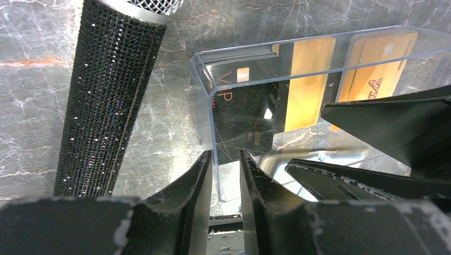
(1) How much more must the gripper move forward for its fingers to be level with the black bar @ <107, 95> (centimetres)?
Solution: approx. 1.0 cm
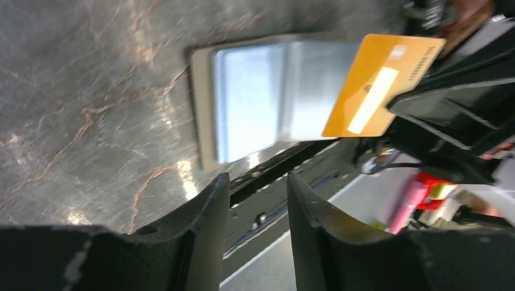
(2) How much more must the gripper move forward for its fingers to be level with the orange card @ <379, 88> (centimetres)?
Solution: approx. 6.3 cm
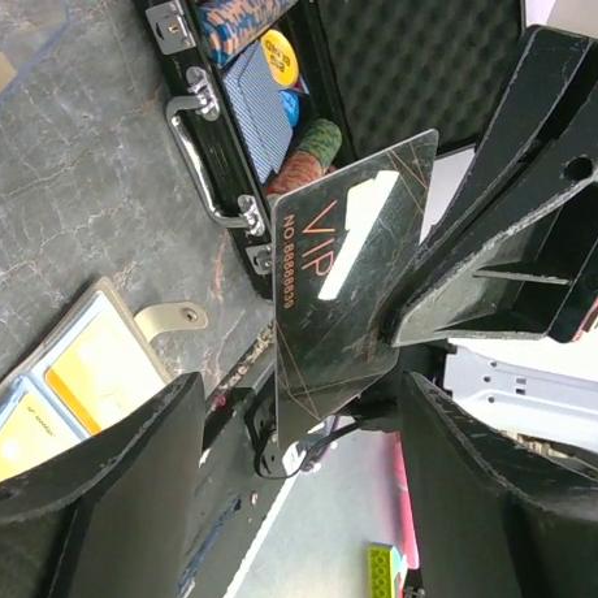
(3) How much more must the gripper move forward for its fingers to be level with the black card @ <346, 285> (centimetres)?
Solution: approx. 2.1 cm
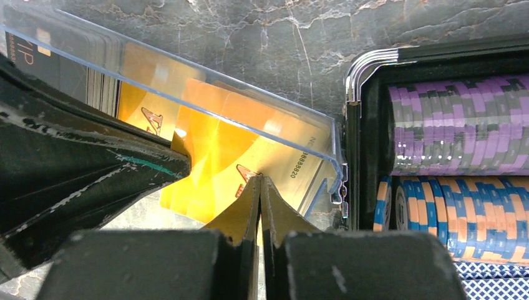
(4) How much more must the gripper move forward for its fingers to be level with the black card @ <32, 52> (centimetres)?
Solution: approx. 5.7 cm
